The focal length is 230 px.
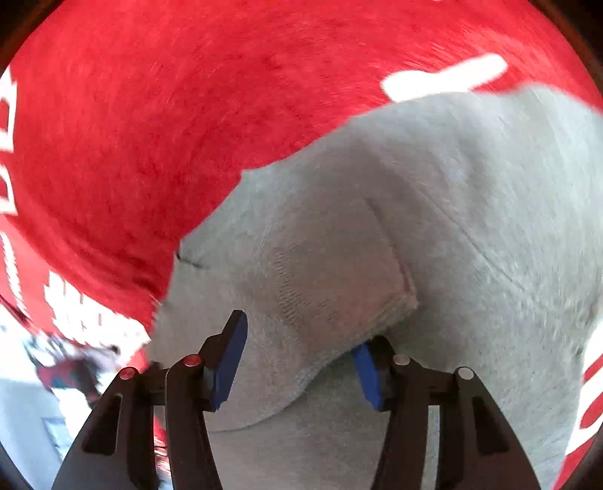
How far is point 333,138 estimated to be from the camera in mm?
147

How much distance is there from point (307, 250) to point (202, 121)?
0.117 meters

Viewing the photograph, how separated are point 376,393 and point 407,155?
0.394ft

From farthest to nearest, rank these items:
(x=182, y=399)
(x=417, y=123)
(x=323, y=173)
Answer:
(x=323, y=173) > (x=417, y=123) > (x=182, y=399)

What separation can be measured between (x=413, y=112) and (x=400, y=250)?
0.291 feet

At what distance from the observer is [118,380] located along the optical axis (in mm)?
55

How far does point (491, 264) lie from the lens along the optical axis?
7.9cm

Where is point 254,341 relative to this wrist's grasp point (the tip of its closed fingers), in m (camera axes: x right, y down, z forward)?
(-0.029, 0.020, 0.021)

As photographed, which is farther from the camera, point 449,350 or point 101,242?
point 101,242

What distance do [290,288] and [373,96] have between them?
155mm

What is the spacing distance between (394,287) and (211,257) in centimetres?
15.6

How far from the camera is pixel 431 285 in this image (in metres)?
0.097

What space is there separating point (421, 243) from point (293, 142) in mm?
129

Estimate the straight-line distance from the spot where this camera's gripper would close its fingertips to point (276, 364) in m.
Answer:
0.034

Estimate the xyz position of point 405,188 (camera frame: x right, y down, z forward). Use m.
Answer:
(0.060, -0.037, 0.112)

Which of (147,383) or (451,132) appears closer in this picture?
(147,383)

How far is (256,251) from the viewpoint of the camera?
163 mm

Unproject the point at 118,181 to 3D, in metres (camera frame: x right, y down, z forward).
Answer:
(-0.146, -0.064, 0.145)

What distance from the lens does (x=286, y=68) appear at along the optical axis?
0.117 m

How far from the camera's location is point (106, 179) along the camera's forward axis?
5.43 inches

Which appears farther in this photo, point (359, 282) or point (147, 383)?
point (359, 282)

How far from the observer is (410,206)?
10.9cm

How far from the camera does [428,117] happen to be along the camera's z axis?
10.4cm

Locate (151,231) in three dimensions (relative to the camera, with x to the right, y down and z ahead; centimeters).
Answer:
(-14.7, -2.7, 20.6)

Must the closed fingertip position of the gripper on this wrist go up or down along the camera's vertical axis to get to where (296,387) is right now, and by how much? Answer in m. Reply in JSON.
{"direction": "down", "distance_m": 0.041}

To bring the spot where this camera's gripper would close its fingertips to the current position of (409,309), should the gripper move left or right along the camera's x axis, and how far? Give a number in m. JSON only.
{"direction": "right", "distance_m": 0.053}

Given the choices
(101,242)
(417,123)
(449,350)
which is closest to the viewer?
(449,350)
